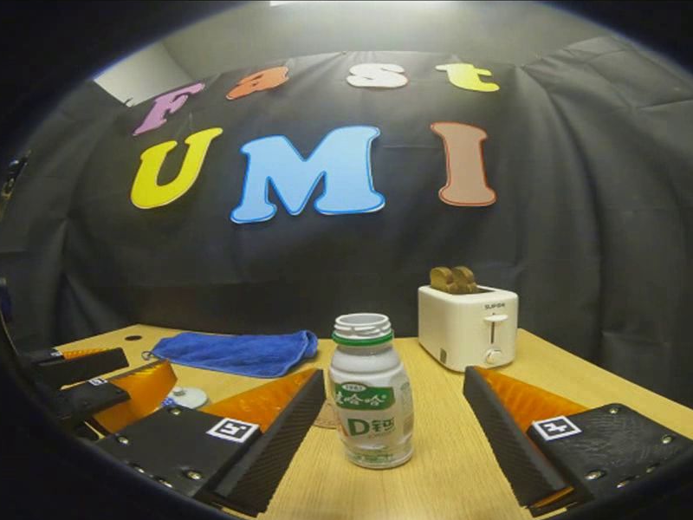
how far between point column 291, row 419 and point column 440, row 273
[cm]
41.5

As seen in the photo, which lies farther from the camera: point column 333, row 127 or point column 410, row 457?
point column 333, row 127

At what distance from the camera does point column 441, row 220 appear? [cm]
54.7

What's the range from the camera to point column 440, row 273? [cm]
45.2

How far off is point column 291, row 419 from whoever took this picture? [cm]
8.7

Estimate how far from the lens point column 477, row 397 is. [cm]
10.1

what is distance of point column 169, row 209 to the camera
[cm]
62.2

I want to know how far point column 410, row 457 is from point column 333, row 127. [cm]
70.2

